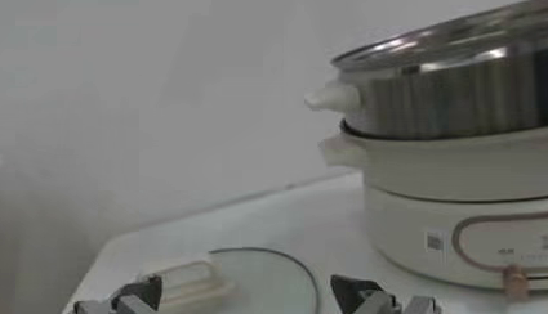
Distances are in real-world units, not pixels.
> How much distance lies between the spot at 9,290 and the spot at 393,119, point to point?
Roughly 30.8 in in a straight line.
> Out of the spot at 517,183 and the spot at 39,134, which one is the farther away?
That's the spot at 39,134.
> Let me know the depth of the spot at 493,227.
It's roughly 13.9 in from the lens.
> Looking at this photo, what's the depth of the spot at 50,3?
The depth is 26.1 in.
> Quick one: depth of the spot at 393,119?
Roughly 14.9 in.
